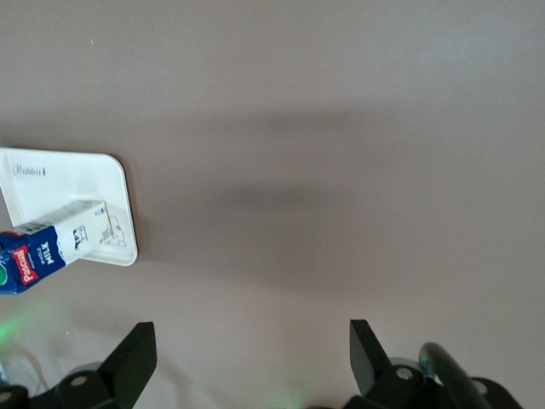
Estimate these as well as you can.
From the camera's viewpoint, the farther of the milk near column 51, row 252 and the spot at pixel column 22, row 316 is the spot at pixel column 22, row 316.
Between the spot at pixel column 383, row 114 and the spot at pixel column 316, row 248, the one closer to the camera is the spot at pixel column 383, row 114.
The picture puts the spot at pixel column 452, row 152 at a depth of 0.417 m.
